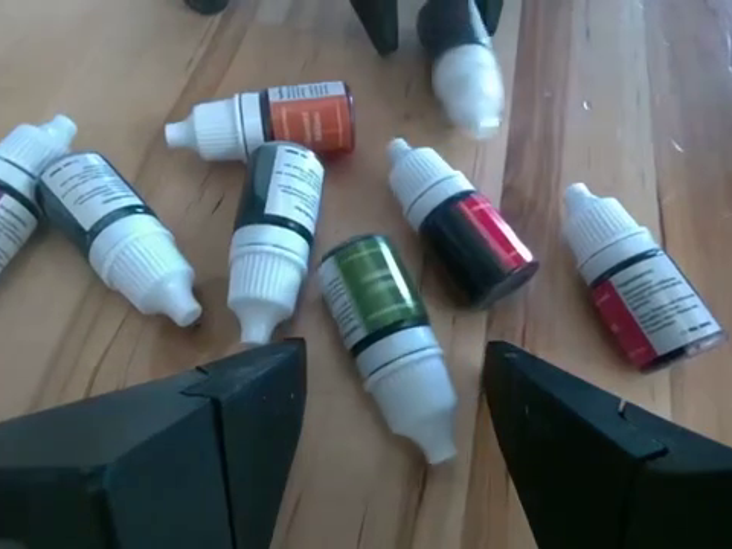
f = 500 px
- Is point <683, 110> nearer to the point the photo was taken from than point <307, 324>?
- no
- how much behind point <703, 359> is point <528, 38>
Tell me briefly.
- Looks like 1.8 inches.
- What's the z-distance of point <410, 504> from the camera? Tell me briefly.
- Looks like 4.0 inches.
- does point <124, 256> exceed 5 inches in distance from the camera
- no
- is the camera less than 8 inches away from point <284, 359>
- yes
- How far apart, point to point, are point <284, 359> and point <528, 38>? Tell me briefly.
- Approximately 5.5 inches.
